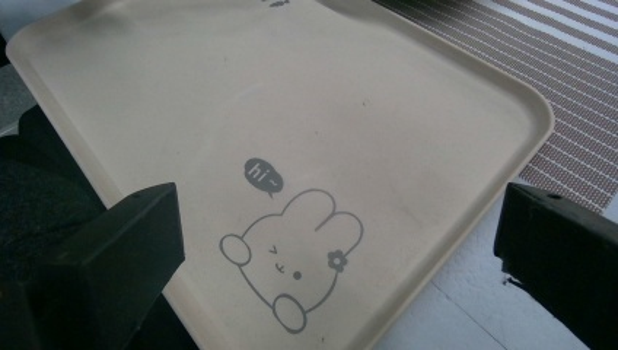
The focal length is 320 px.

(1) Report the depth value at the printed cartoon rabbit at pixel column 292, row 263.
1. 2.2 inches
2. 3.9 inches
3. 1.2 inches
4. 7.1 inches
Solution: 4
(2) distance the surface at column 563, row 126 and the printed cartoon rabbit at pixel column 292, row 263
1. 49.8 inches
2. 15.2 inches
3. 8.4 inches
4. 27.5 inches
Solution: 3
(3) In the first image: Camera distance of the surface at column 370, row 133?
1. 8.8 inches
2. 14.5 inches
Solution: 1
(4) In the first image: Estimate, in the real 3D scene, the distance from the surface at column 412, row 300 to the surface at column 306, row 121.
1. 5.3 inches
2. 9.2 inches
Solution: 1
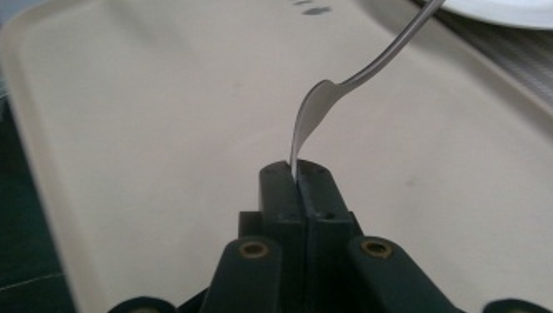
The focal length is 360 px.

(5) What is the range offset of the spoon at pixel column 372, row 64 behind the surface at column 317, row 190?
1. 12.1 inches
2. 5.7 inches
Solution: 2
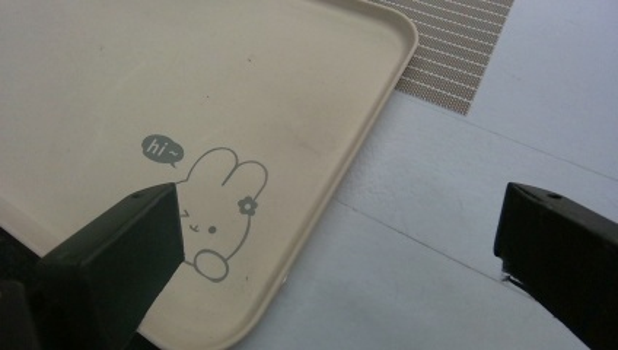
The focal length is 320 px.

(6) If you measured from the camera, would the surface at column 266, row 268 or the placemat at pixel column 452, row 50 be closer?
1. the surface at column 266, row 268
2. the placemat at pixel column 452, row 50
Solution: 1
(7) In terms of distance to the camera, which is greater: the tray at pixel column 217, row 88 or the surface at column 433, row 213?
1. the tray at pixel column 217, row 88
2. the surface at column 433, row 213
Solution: 1
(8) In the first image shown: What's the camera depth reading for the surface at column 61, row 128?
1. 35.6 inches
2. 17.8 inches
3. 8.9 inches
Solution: 3
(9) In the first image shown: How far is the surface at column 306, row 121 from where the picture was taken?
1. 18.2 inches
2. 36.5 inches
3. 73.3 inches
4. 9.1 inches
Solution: 4
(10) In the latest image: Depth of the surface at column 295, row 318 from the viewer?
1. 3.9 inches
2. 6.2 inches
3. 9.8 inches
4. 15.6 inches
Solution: 2
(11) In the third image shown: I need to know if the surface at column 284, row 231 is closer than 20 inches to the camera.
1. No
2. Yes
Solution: 2
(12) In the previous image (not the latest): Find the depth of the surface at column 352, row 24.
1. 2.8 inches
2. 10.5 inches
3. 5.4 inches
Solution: 2
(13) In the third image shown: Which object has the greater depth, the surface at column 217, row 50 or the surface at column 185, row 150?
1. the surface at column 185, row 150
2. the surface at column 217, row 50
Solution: 2
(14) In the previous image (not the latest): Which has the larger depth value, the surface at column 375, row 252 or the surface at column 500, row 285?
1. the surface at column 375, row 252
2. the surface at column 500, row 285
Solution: 2
